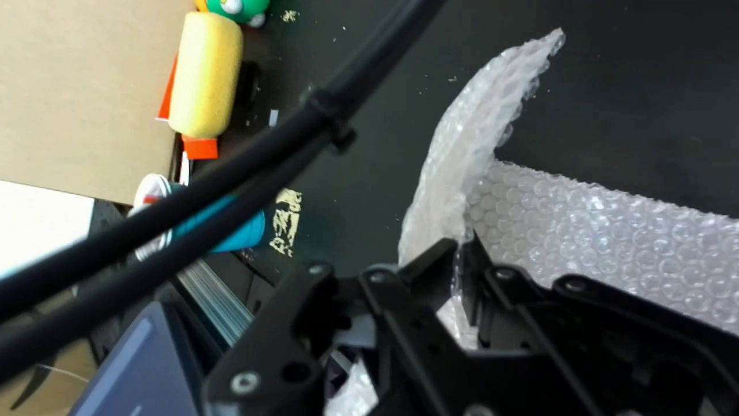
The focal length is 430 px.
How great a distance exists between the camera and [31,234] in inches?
33.54

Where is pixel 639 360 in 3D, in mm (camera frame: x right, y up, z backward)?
(67, -38, -105)

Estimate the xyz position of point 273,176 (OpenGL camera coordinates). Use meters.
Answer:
(-0.028, 0.009, -0.127)

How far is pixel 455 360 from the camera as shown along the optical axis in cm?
8.4

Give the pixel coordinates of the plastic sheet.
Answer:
(601, 243)

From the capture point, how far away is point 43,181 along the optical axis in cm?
61.4

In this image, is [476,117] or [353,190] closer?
[476,117]

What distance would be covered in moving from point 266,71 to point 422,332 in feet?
1.701

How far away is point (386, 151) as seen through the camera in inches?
15.56

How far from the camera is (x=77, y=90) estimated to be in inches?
23.87

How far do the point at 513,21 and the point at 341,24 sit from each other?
19.9 cm

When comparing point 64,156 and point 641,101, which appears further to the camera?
point 64,156

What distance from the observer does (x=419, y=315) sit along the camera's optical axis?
104 millimetres

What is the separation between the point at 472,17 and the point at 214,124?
0.345 m

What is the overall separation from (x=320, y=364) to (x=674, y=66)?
265 millimetres

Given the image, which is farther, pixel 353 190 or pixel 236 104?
pixel 236 104

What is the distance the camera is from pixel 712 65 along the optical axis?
0.760ft

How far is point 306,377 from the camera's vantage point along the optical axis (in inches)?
3.50
